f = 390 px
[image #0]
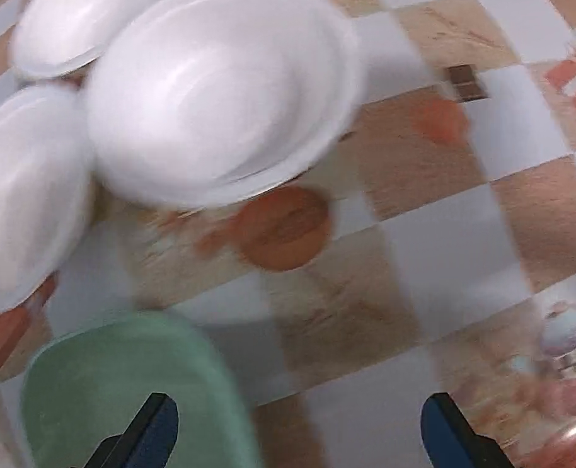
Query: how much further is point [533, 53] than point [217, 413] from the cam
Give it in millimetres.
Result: 33
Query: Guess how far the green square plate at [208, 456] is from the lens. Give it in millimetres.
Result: 180
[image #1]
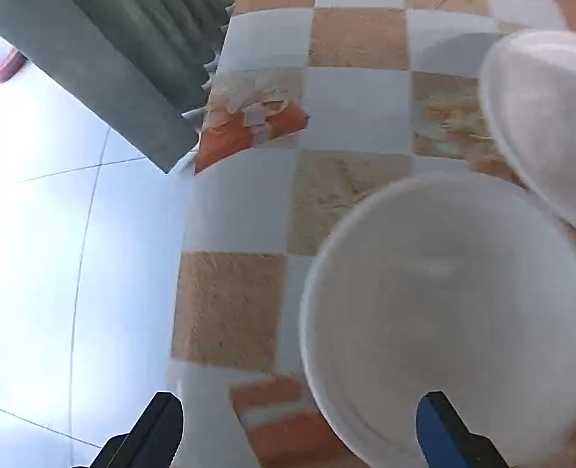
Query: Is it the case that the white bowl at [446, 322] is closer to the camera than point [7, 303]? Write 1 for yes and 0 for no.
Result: 1
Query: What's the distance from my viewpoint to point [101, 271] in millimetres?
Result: 885
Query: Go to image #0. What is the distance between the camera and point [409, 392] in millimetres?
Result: 187
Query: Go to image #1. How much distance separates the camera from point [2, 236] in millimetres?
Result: 1040
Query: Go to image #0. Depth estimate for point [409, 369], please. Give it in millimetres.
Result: 190
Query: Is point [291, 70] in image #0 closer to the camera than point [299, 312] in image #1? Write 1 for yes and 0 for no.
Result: 0
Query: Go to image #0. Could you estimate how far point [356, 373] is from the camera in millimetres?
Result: 193
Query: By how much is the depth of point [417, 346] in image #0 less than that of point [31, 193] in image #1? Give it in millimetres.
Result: 857
